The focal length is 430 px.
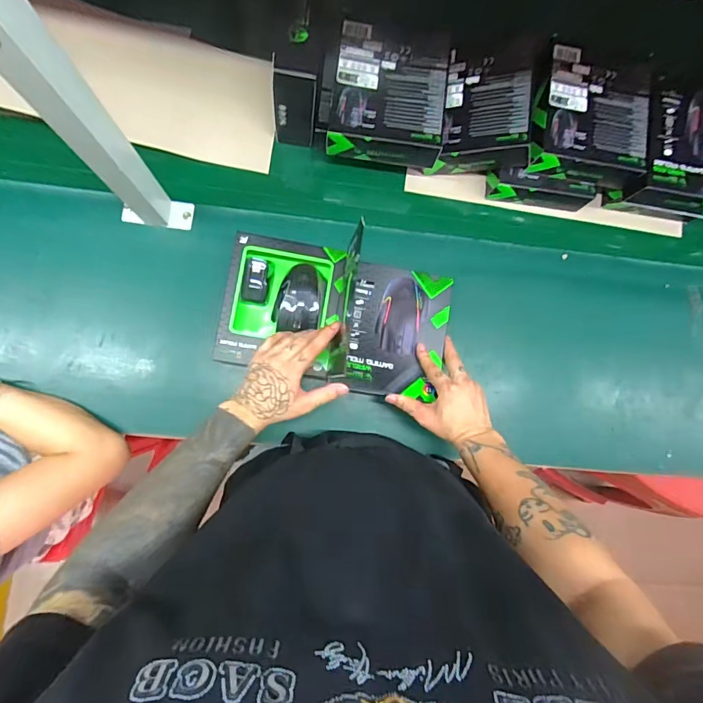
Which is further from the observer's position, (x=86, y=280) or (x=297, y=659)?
(x=86, y=280)

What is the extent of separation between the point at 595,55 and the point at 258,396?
0.66 metres

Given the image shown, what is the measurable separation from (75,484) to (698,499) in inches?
45.21

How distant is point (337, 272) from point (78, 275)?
36.9 cm

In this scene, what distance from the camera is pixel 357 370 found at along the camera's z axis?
584 mm

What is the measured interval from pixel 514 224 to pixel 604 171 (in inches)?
6.02

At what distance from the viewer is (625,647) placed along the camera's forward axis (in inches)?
12.30

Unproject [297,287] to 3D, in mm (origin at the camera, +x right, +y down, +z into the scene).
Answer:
(-77, -91, 621)

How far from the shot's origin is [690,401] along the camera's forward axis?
692 millimetres

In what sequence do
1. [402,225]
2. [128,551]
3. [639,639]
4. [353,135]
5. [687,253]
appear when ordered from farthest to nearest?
[687,253], [402,225], [353,135], [128,551], [639,639]

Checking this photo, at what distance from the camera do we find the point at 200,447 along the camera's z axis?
0.46 metres

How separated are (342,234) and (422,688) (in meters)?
0.57

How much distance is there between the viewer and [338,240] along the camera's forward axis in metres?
0.67

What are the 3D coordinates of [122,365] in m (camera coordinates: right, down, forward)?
(-0.332, 0.020, 0.630)

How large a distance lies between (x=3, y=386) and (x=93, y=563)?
348 millimetres

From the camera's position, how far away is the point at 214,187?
28.84 inches

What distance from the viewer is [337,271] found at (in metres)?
0.61

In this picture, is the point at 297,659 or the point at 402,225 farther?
the point at 402,225

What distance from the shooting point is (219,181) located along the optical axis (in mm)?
729

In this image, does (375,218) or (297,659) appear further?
(375,218)

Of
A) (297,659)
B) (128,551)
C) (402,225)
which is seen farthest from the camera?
(402,225)

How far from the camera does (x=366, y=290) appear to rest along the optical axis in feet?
2.01

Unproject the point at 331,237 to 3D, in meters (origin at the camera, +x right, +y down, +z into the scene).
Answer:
(-0.030, -0.174, 0.665)
